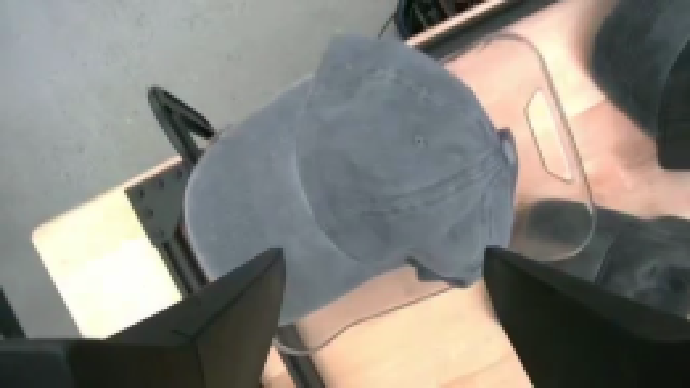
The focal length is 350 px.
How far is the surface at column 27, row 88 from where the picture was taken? approximately 45.5 inches
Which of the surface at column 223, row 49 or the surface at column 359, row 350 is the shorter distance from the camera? the surface at column 359, row 350
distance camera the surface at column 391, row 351 approximately 13.7 inches
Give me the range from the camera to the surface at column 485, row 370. approximately 13.8 inches
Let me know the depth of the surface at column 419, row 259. approximately 9.0 inches
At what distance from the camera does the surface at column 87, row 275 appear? approximately 13.3 inches
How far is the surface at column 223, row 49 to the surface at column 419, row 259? approximately 46.8 inches
